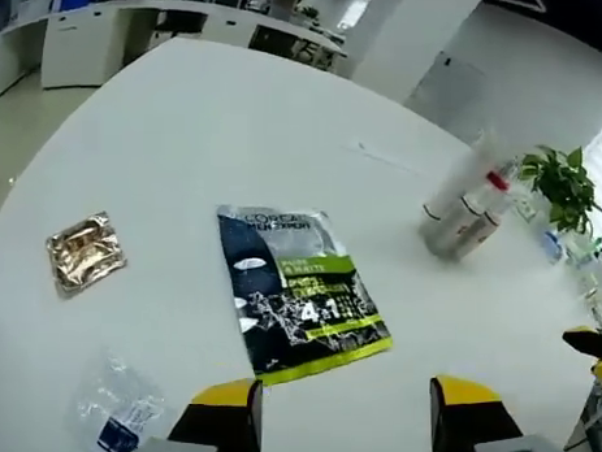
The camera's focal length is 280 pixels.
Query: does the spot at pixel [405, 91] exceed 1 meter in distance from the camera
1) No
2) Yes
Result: 2
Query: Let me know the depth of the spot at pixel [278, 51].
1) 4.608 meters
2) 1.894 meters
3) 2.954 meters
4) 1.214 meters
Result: 3
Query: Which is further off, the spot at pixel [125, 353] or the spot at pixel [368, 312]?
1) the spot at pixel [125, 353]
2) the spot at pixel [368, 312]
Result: 2
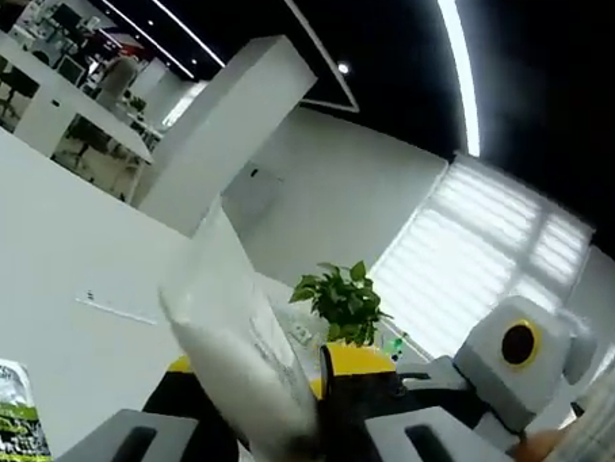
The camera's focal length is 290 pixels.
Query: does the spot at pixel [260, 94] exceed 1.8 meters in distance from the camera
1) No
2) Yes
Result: 2
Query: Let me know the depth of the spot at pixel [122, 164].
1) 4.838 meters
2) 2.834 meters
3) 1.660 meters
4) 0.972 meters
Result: 2
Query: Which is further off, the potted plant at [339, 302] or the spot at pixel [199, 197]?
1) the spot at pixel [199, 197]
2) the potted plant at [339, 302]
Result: 1
